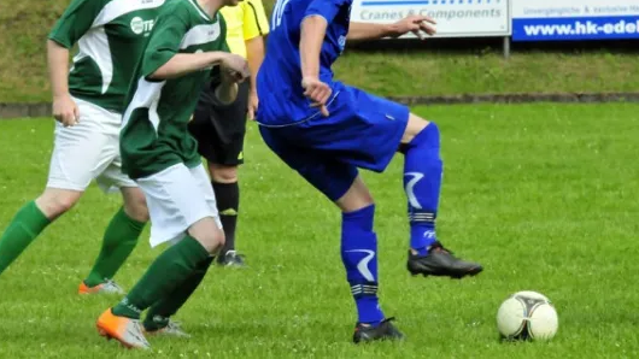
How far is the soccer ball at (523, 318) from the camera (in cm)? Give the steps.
Endpoints: (495, 317), (558, 317)
Physical size ≈ 28.2 cm
Size in pixels = 558 - 495 = 63 px
Focal length ≈ 3030 px
Distance from the camera = focal length × physical size / size in pixels = 3030 × 28.2 / 63 = 1356.3 cm
